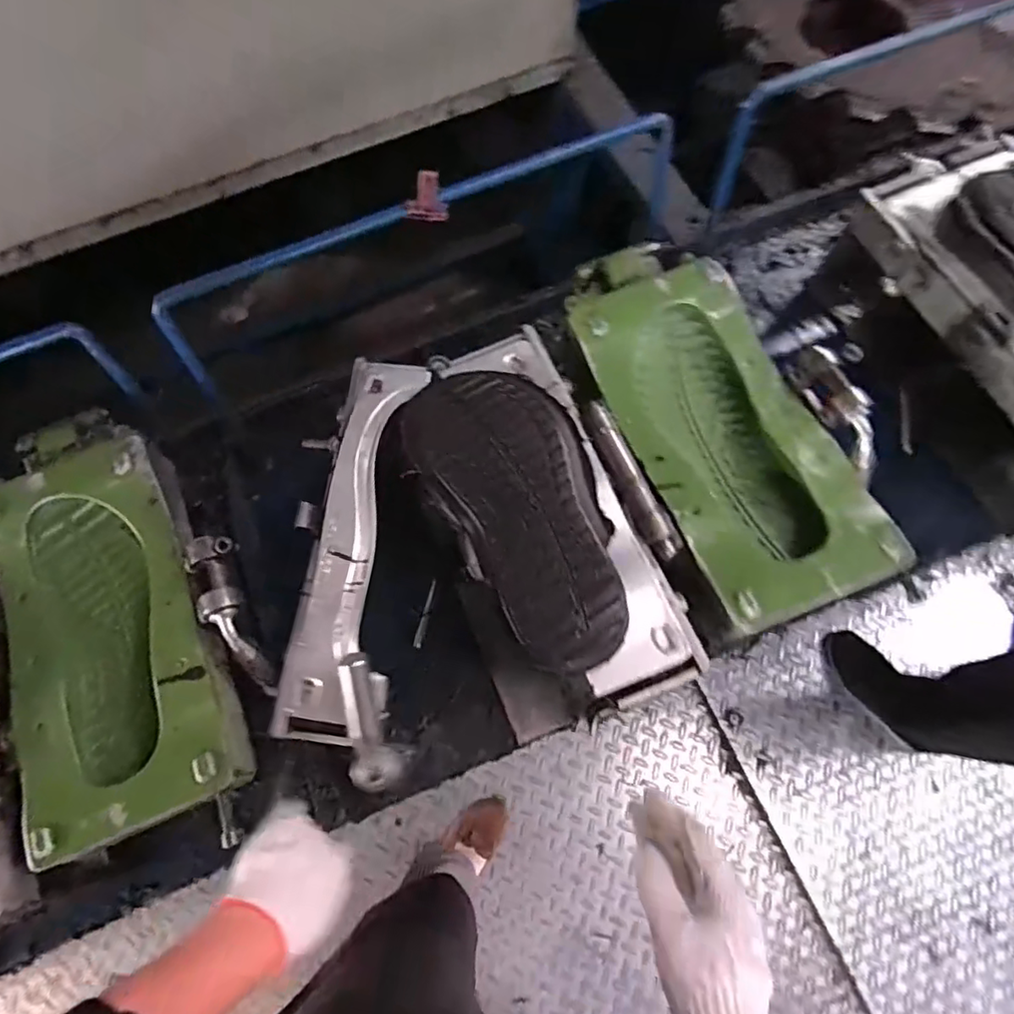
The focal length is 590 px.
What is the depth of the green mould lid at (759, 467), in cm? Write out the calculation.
Opposite edges: (645, 245), (812, 612)
True size ≈ 39.0 cm
Size in the image = √((812 − 645)² + (612 − 245)²) = 403 px
Depth = focal length × true size ÷ size in the image = 590 × 39.0 ÷ 403 = 57.1 cm
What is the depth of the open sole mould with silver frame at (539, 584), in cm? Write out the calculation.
Opposite edges: (270, 732), (673, 587)
True size ≈ 38.1 cm
Size in the image = √((673 − 270)² + (732 − 587)²) = 428 px
Depth = focal length × true size ÷ size in the image = 590 × 38.1 ÷ 428 = 52.5 cm
